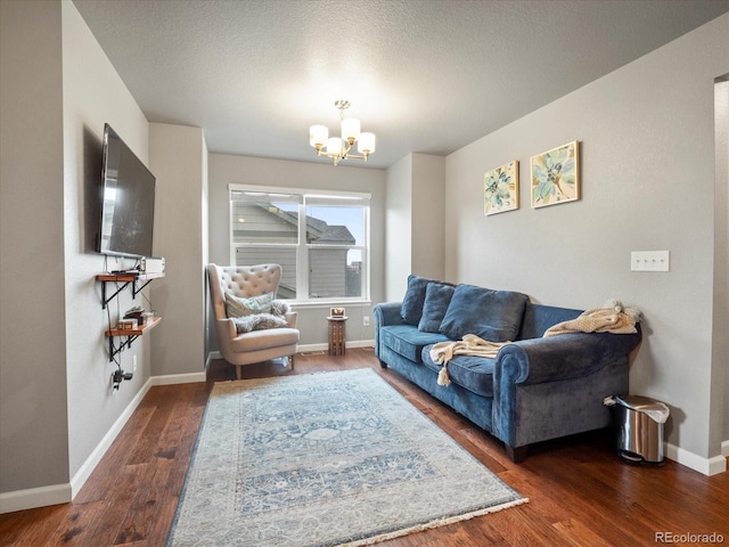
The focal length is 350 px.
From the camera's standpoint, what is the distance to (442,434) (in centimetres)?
238

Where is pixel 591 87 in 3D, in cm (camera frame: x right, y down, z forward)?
(165, -135, 255)

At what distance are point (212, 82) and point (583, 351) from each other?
3.11 m

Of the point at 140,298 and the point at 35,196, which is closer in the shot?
the point at 35,196

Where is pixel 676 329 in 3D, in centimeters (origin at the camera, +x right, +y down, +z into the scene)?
(183, 33, 207)

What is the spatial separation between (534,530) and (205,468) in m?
1.70

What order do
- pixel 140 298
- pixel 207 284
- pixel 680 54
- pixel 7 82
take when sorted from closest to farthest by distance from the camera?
pixel 7 82 < pixel 680 54 < pixel 140 298 < pixel 207 284

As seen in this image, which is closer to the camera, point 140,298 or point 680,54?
point 680,54

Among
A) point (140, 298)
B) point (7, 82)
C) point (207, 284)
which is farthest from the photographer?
point (207, 284)

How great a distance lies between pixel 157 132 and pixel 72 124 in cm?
171

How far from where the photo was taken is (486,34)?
6.75 ft

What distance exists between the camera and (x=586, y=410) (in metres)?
2.19

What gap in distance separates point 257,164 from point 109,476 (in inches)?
141

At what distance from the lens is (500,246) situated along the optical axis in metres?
3.48

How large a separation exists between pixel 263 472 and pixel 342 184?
12.2 feet

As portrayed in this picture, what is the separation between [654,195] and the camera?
7.12ft

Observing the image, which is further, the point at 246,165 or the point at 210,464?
the point at 246,165

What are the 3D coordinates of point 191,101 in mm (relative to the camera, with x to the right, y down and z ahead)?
(-1441, -1431, 2934)

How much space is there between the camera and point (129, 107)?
9.05 feet

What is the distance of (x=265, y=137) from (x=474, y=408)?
10.7 ft

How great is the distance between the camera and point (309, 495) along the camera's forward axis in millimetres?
1759

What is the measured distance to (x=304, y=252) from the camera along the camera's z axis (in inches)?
188

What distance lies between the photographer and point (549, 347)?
2051 millimetres
